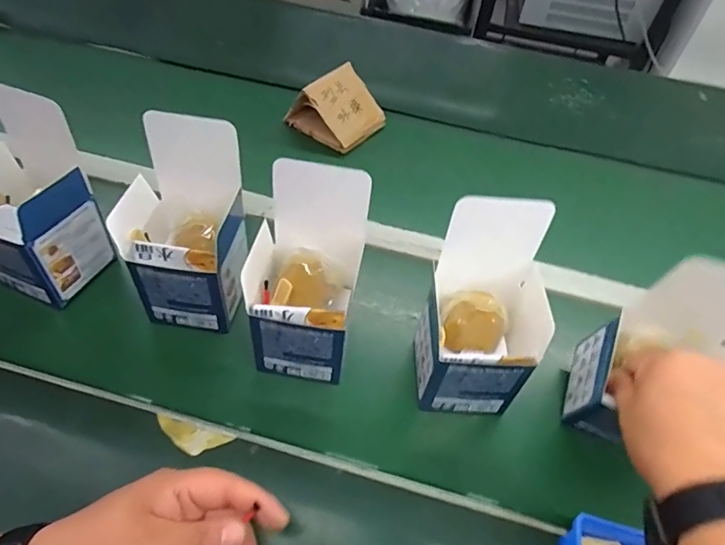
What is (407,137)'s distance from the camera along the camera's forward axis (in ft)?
2.495

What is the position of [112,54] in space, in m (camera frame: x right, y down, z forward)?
(-0.423, -0.367, 0.820)

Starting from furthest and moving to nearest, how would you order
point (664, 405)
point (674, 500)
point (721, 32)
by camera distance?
point (721, 32), point (664, 405), point (674, 500)

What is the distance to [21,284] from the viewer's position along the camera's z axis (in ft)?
1.524

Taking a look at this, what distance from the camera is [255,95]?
37.72 inches

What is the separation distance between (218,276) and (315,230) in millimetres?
93

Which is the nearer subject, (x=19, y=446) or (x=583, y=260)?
(x=19, y=446)

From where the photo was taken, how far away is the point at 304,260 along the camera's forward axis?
0.429 m

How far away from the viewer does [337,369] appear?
0.445m

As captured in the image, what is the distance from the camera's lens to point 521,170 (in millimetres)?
790

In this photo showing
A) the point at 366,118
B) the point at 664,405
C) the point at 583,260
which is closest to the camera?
the point at 664,405

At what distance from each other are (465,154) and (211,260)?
0.503 metres

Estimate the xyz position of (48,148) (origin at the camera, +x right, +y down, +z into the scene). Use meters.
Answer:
(-0.356, -0.140, 0.551)

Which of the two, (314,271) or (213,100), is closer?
(314,271)

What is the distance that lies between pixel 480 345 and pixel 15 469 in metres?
0.388

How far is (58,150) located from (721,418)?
2.158 ft

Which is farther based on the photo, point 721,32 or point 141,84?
point 721,32

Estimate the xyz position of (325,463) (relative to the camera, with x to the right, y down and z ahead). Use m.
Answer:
(-0.031, 0.159, 0.405)

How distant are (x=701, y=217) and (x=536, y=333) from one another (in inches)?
21.03

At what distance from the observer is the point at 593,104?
0.840 meters

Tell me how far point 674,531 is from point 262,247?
0.337m

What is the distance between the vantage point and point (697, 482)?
0.860 feet

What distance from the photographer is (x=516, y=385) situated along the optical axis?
41.5 cm
